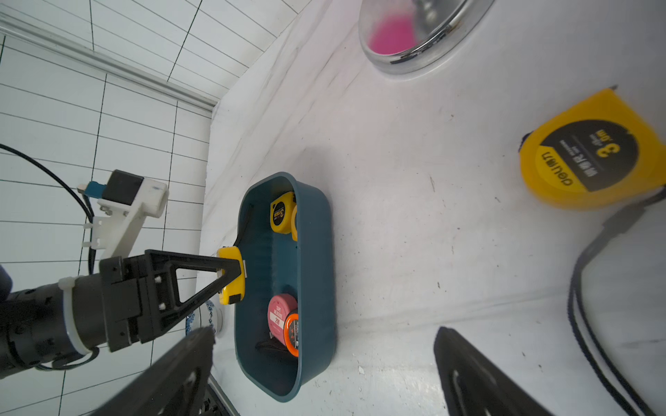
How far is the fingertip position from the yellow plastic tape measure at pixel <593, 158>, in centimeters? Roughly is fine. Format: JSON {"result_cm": 17}
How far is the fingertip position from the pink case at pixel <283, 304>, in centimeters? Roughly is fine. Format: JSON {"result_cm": 26}
